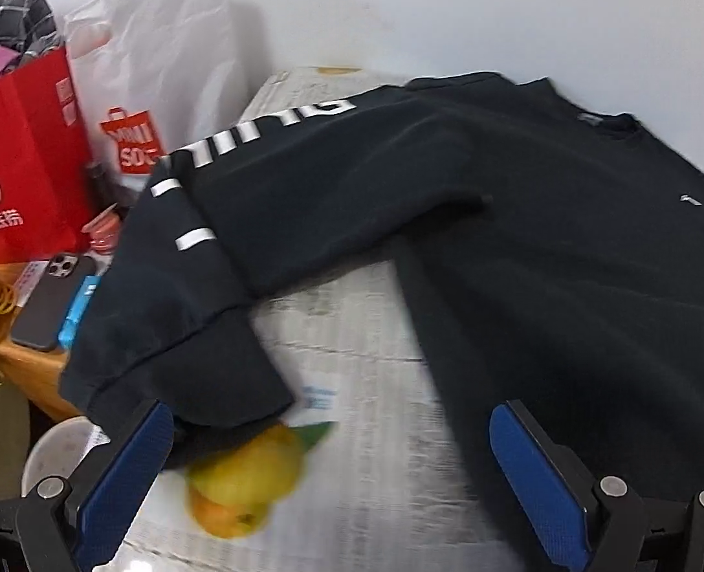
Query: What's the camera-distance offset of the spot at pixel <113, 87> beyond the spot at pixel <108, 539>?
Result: 28.4 cm
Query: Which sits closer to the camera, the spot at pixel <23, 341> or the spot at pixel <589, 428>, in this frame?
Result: the spot at pixel <589, 428>
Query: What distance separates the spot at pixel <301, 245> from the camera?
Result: 22.2 cm
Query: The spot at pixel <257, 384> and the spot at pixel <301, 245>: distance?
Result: 8.9 cm
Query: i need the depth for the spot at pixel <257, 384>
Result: 16.2 cm
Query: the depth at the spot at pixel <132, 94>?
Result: 35.5 cm
